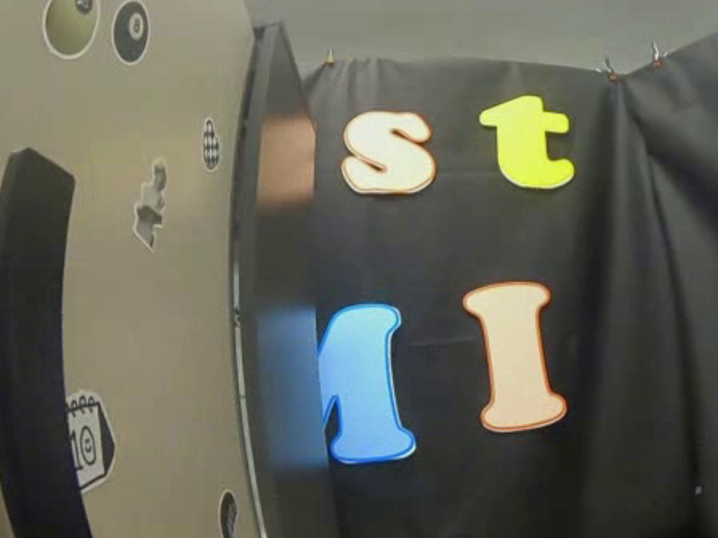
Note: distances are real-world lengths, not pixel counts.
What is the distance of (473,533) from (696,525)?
16.01 inches

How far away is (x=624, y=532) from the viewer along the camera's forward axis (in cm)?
70.3

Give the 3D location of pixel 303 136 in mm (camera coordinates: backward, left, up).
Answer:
(-648, 77, 196)

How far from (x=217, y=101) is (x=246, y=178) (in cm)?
8.0

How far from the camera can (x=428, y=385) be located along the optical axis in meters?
0.81

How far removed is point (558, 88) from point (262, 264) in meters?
0.91

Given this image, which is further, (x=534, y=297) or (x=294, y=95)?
(x=534, y=297)

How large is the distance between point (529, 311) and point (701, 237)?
1.131 ft

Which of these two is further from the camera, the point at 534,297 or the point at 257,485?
the point at 534,297

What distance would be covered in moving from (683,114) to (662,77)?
13.8cm

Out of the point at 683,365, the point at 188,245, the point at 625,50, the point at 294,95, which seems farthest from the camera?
the point at 625,50

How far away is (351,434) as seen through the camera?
30.52 inches

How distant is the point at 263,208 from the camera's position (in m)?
0.43

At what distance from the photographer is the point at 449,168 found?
945 millimetres

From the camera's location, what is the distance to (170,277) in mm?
276

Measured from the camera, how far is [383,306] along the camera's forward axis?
2.780 feet

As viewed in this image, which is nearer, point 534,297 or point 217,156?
point 217,156

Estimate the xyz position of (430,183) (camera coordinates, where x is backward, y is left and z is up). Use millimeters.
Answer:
(-933, -123, 182)

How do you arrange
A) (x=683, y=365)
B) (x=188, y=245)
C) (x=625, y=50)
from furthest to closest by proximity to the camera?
(x=625, y=50) > (x=683, y=365) > (x=188, y=245)

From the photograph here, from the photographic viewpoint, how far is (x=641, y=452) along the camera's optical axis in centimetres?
73.5

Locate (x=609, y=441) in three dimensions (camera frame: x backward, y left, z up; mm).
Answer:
(-760, -432, -328)

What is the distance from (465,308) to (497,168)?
1.057ft

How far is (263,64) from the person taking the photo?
1.483 ft
